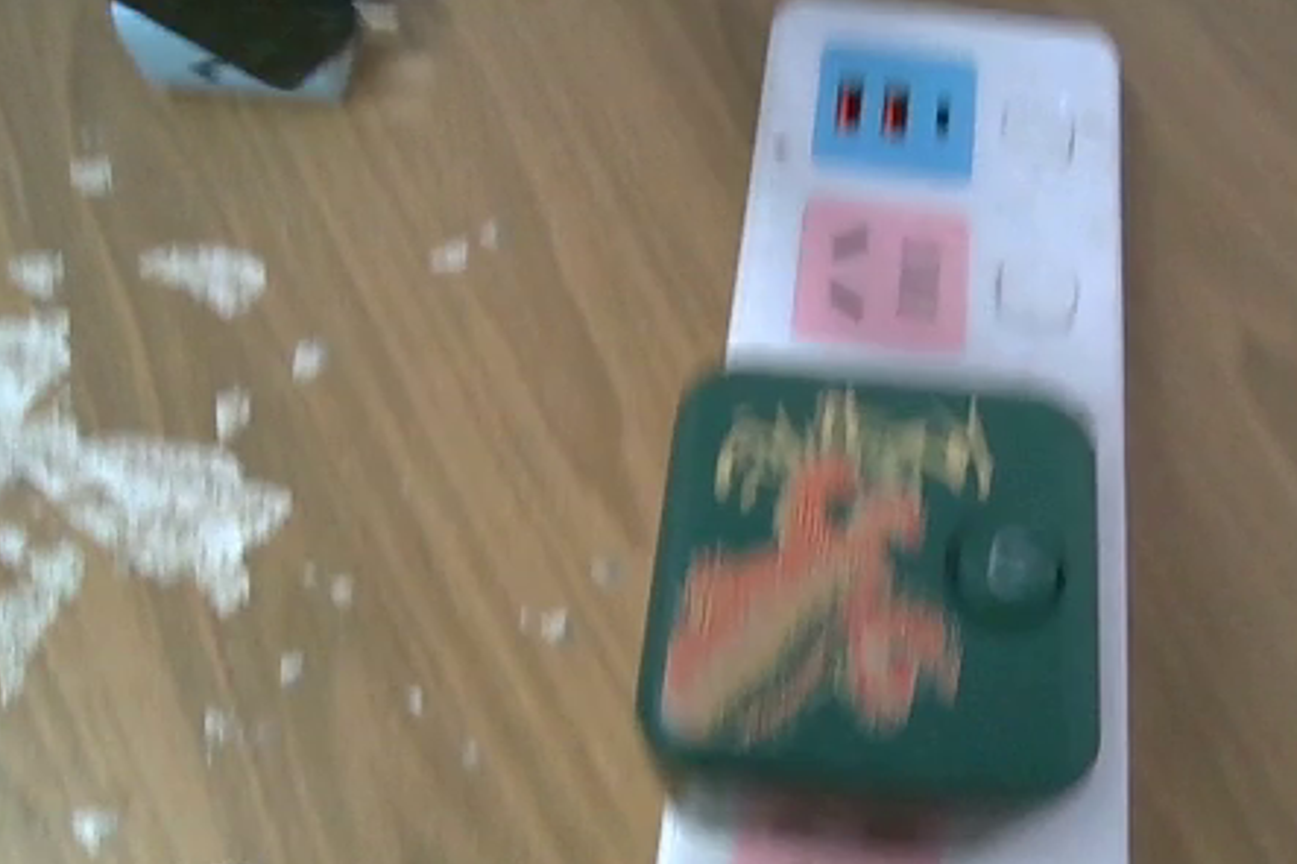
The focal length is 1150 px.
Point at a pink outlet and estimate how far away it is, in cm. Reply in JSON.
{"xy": [882, 282], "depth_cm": 22.7}
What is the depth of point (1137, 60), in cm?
29.6
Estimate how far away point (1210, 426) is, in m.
0.26
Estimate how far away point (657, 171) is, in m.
0.27
